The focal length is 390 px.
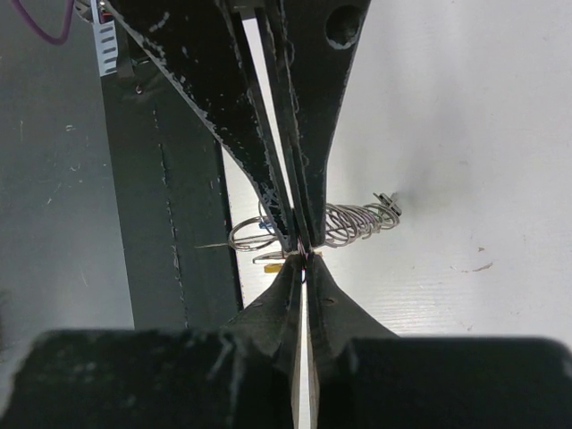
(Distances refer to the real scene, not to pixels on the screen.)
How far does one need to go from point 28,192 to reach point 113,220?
12.7 centimetres

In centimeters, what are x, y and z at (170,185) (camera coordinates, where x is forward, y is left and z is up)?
(42.1, 12.3, 3.1)

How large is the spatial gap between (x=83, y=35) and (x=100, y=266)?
0.263m

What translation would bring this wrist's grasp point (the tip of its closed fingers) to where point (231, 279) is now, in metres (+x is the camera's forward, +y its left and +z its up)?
(0.254, 0.064, -0.048)

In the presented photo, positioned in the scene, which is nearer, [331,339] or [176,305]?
[331,339]

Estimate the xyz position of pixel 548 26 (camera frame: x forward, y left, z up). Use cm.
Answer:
(30.9, -22.0, 15.8)

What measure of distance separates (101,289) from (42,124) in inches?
8.15

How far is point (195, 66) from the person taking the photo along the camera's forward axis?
0.079 m

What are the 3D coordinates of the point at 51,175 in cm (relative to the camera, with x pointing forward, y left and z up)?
(46.8, 27.6, 4.6)

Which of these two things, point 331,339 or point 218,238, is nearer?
point 331,339

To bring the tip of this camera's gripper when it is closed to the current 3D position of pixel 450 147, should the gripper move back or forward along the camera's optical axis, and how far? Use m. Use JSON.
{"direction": "forward", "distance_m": 0.186}

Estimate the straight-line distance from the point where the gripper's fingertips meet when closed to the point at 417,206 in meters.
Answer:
0.227

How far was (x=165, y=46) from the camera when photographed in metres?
0.075

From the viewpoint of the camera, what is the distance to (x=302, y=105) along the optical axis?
3.56 inches

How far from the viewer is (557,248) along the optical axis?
0.311 m

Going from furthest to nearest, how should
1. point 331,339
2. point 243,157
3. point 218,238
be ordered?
point 218,238
point 243,157
point 331,339

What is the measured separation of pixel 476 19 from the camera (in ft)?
1.067

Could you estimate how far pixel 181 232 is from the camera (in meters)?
0.418

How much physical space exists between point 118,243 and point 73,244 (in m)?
0.062

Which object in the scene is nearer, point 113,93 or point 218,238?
point 218,238

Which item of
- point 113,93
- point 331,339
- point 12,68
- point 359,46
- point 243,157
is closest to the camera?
point 331,339

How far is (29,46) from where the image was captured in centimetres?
47.2

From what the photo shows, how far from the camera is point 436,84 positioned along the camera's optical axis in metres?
0.337

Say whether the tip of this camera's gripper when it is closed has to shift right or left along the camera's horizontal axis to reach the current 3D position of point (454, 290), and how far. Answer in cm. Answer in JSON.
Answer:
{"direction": "right", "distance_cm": 14.4}

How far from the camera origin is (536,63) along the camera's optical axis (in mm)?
312

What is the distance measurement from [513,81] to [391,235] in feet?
0.551

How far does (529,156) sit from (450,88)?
0.296 ft
